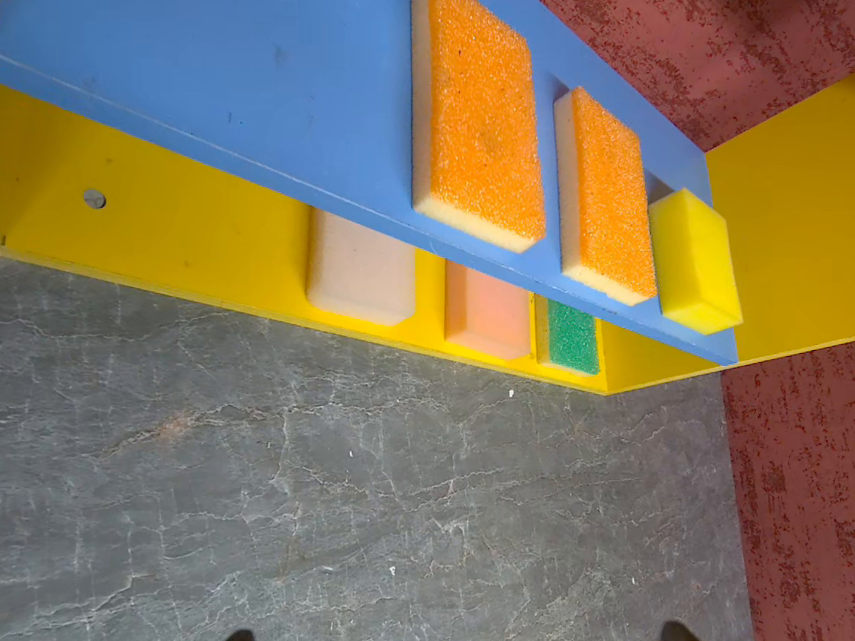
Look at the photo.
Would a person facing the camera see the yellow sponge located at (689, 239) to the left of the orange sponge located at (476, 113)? yes
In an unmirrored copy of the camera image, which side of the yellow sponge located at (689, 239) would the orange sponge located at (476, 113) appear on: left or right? left
